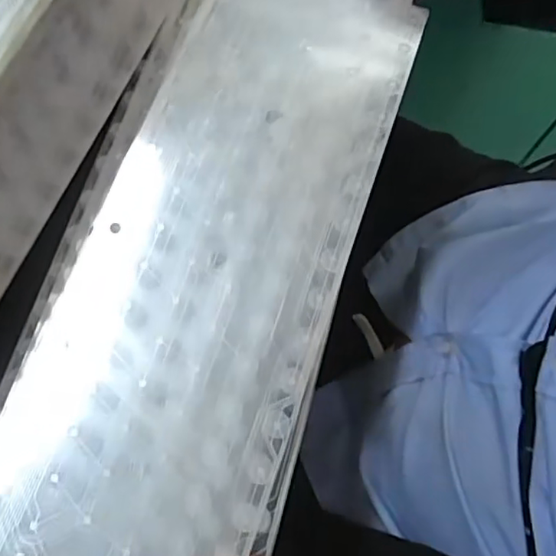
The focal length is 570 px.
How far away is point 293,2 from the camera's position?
0.973 feet

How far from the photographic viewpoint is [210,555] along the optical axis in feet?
0.771

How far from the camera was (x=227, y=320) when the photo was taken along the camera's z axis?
0.252 m

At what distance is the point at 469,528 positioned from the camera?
361 millimetres

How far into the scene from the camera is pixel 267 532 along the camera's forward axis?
24.3cm

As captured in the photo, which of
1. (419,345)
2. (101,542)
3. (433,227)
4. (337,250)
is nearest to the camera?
(101,542)

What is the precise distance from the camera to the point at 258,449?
0.242 meters

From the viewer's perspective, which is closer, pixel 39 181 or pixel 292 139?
pixel 39 181

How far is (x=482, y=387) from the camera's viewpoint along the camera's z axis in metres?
0.347

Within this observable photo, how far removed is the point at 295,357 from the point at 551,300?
7.18 inches

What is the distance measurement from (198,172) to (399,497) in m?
0.260

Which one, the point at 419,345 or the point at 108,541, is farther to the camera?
the point at 419,345

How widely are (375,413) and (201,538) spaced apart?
0.674ft

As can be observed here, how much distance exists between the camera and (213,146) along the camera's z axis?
0.270m

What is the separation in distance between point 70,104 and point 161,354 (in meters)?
0.122

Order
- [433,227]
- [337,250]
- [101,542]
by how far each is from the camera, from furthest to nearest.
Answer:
[433,227] > [337,250] > [101,542]

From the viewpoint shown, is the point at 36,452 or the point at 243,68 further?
the point at 243,68

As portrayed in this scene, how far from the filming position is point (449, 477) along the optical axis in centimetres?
37.1

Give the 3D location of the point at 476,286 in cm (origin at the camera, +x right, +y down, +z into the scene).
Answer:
(12.9, 0.4, 39.9)

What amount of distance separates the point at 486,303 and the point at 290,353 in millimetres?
179

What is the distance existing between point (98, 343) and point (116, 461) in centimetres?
4.9

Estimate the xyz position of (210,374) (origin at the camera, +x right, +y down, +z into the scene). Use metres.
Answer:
(-0.030, 0.041, 0.247)

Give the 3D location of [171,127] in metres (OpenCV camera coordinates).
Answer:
(-0.052, -0.073, 0.269)
